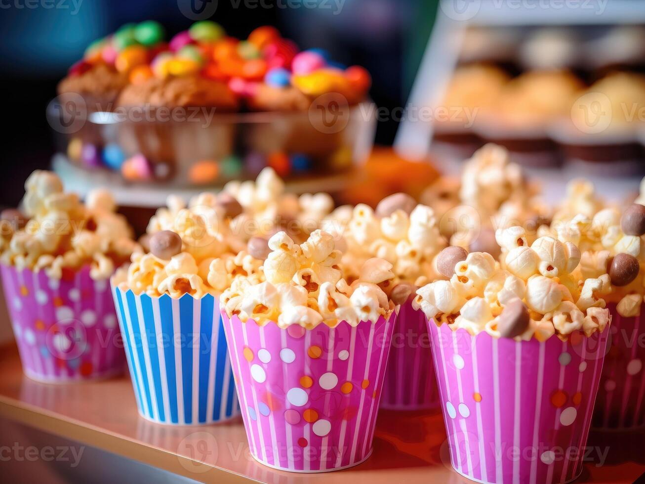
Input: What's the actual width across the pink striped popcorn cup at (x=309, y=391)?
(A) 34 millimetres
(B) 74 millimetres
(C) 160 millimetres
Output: B
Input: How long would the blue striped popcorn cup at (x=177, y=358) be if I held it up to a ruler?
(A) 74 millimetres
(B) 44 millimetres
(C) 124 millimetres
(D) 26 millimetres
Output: A
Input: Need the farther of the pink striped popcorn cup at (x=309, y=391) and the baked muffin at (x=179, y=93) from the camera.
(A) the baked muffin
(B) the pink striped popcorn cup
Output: A
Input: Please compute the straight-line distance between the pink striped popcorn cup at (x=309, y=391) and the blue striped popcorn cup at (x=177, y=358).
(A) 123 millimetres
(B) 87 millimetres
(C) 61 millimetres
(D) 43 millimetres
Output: B
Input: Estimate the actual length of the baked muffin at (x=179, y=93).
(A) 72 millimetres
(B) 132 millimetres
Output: A
